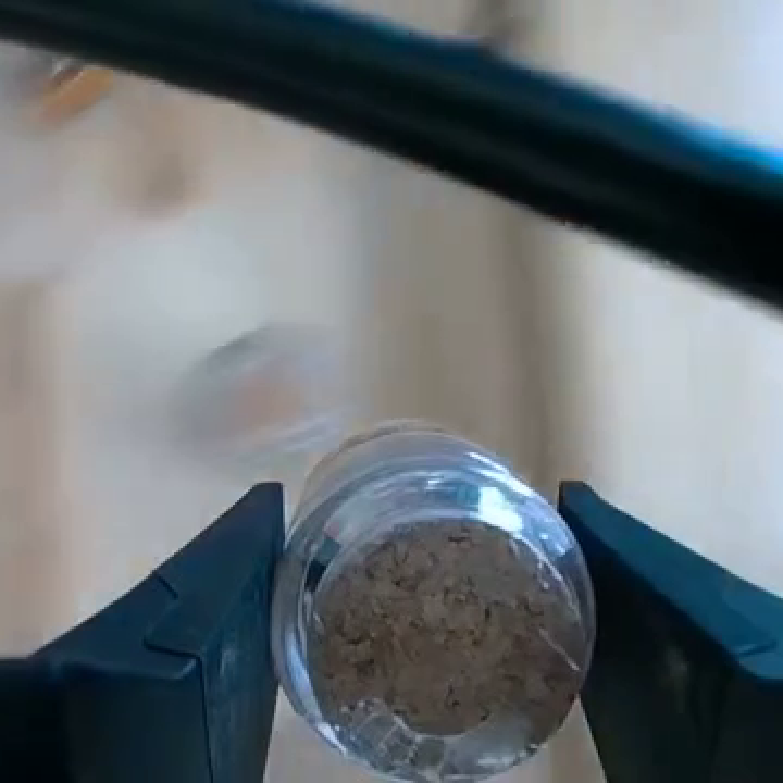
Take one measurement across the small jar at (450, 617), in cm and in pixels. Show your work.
True size ≈ 3.5 cm
Edge pixels: (284, 554), (587, 670)
Size in pixels = sqrt((587 - 284)^2 + (670 - 554)^2) = 324 px
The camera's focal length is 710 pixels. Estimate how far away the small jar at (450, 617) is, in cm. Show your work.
Depth = focal length * true size / size in pixels = 710 * 3.5 / 324 = 7.7 cm
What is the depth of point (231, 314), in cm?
25.2
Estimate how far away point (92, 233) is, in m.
0.25
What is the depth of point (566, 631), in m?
0.07
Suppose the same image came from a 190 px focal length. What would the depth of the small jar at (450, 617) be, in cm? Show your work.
Depth = focal length * true size / size in pixels = 190 * 3.5 / 324 = 2.1 cm
